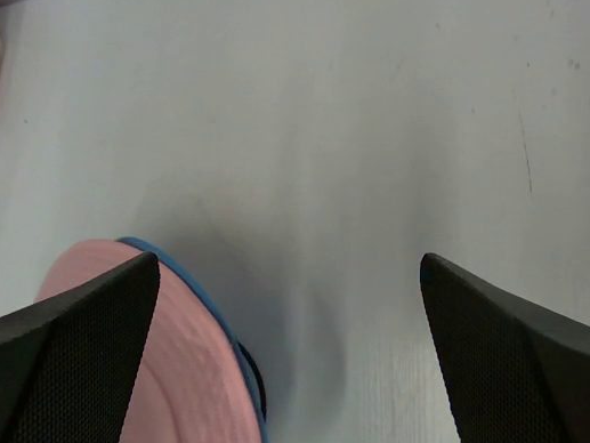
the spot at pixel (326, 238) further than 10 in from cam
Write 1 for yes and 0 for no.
1
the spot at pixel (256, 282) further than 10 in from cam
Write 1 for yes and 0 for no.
1
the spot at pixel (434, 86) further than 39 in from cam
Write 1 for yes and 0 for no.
0
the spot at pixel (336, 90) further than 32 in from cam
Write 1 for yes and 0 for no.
0
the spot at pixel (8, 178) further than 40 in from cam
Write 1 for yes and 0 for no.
0
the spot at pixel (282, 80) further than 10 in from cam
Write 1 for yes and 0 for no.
1
